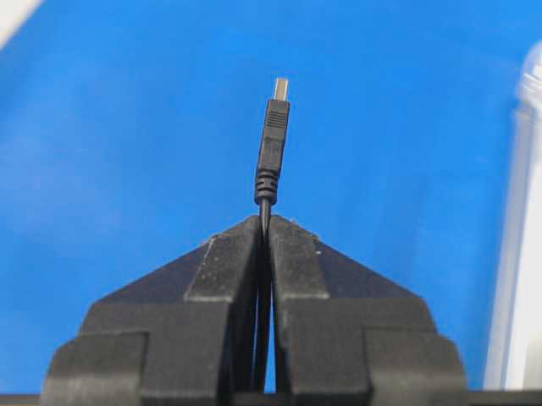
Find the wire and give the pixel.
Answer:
(273, 139)

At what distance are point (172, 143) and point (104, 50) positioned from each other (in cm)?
7.6

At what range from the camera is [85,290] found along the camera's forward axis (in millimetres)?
239

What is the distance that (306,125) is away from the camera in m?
0.29

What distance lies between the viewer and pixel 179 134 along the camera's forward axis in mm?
281

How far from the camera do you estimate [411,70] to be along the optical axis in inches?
12.14

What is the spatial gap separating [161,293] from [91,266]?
15.9cm

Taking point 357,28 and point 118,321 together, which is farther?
point 357,28

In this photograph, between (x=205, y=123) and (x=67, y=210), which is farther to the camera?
(x=205, y=123)

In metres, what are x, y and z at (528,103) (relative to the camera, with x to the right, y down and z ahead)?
(0.140, -0.058, 0.296)

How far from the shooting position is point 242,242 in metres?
0.13

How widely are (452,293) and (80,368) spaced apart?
20.0 centimetres

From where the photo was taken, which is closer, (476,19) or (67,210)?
(67,210)

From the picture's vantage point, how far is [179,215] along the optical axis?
25.9 cm

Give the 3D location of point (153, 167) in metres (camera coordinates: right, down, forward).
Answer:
(-0.056, -0.021, 0.271)

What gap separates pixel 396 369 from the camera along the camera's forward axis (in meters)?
0.08

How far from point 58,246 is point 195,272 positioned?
0.531ft

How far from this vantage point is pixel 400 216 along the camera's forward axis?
0.26 metres
